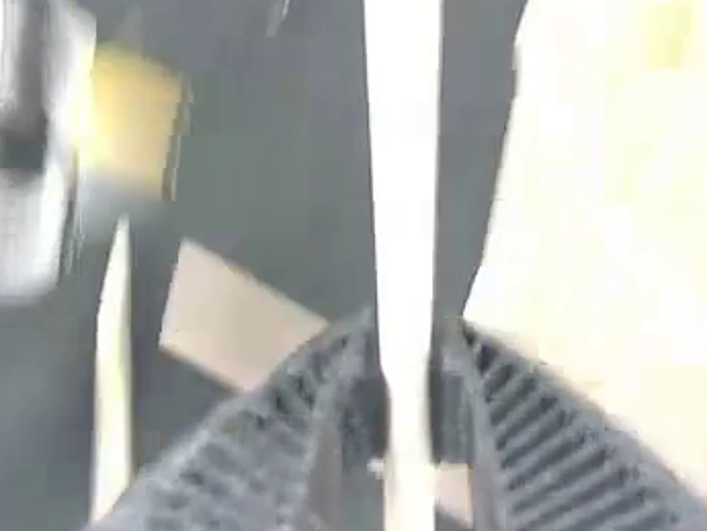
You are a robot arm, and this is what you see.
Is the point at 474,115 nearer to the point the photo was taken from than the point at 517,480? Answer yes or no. no
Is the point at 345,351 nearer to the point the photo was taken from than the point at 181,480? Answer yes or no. no
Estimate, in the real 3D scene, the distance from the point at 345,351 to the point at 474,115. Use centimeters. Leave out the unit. 25.4
